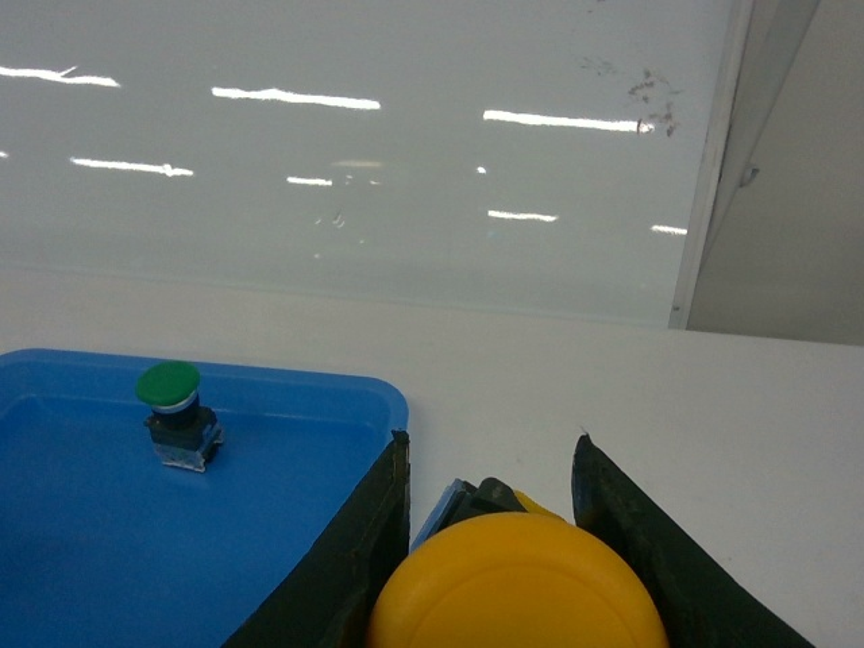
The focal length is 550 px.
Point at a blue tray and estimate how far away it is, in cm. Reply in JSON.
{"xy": [127, 550], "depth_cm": 33.3}
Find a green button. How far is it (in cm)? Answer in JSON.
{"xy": [166, 384], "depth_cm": 33.9}
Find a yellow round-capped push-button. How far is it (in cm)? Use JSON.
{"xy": [500, 579], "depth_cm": 6.5}
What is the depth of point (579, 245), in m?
0.553
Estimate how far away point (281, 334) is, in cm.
50.6
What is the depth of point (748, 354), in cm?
53.4
